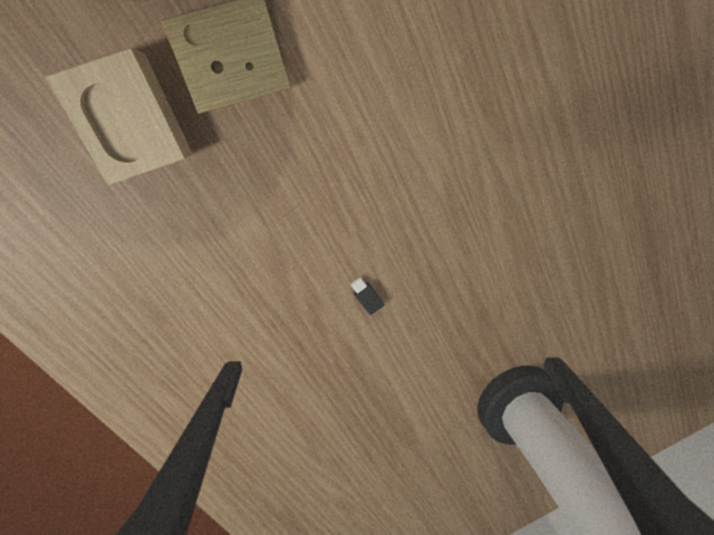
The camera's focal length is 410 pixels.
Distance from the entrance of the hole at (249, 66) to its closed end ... 1 cm
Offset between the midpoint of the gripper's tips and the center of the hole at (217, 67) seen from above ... 12 cm
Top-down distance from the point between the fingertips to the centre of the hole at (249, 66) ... 12 cm
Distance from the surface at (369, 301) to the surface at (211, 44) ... 22 cm
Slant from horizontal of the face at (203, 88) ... 0 deg
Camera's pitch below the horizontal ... 66 deg
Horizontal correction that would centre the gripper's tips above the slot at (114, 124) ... 15 cm
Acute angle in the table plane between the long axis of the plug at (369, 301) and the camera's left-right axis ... 56 deg
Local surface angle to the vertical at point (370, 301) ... 89 deg
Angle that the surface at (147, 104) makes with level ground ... 0 deg
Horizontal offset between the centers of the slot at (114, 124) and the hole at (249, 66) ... 9 cm
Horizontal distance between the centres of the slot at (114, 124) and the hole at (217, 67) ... 7 cm
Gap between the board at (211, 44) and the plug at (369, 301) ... 16 cm
